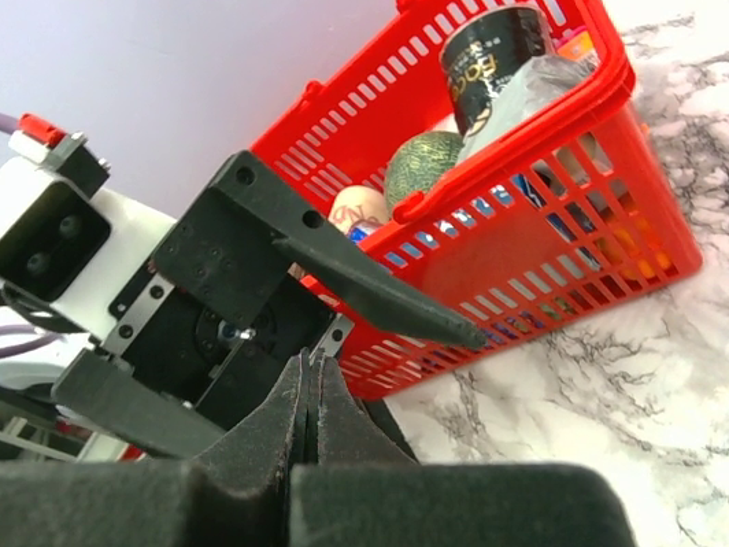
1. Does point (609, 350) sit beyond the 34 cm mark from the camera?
yep
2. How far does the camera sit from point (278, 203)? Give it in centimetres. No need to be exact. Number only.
22
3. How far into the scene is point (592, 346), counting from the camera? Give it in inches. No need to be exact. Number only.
19
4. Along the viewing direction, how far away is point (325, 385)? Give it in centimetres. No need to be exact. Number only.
12
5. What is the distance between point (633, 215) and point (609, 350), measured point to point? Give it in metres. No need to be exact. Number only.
0.14
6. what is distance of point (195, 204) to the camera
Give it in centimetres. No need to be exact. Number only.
22
